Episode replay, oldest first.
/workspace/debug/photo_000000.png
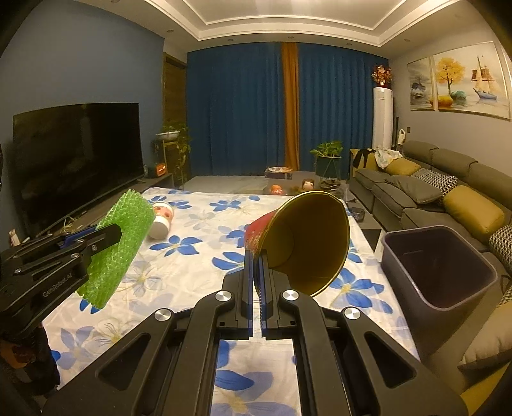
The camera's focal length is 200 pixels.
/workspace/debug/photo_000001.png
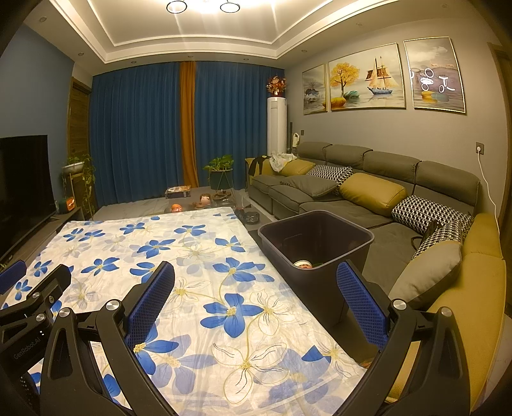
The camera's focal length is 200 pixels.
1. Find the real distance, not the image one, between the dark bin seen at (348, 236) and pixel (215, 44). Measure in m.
approx 3.389m
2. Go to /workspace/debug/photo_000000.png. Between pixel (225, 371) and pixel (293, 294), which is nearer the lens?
It's pixel (293, 294).
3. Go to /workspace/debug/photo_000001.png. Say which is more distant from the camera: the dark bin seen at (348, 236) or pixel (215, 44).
pixel (215, 44)
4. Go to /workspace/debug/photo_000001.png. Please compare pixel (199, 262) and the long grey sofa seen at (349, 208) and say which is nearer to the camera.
Pixel (199, 262), by the look of it.
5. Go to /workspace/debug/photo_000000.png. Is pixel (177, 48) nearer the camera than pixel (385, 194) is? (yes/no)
No
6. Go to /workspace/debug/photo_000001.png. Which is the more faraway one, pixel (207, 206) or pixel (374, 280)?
That would be pixel (207, 206).
